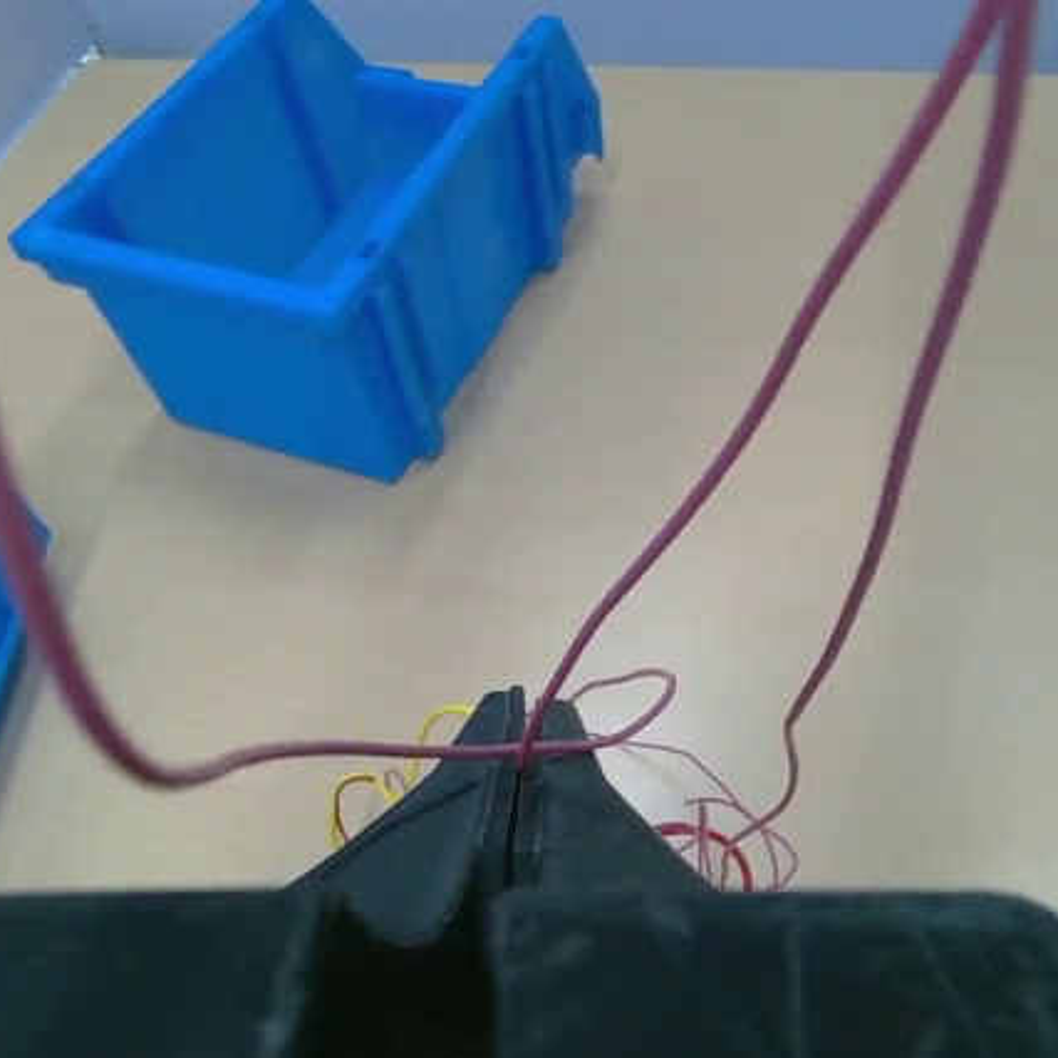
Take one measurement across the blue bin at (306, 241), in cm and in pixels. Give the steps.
Actual size ≈ 18.1 cm
Opposite edges: (209, 52), (487, 349)
Size in the image = √((487 - 209)² + (349 - 52)²) = 407 px
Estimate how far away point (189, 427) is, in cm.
47.0
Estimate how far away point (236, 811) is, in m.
0.357
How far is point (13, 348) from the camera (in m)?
0.516
